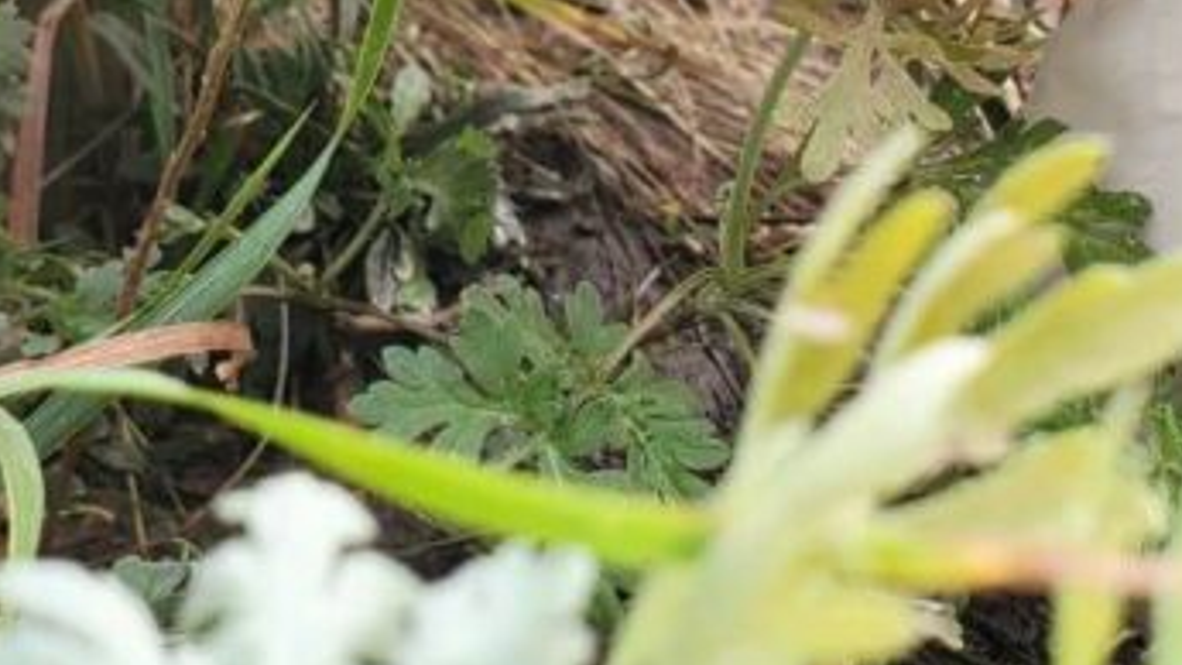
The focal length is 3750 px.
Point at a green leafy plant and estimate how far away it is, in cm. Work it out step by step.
Location: (546, 392)
Opposite edges: (385, 361), (724, 443)
Size in the image = sqrt((724 - 385)^2 + (443 - 361)^2) = 349 px
Real size ≈ 4.1 cm
Distance = focal length * real size / size in the image = 3750 * 4.1 / 349 = 44.1 cm
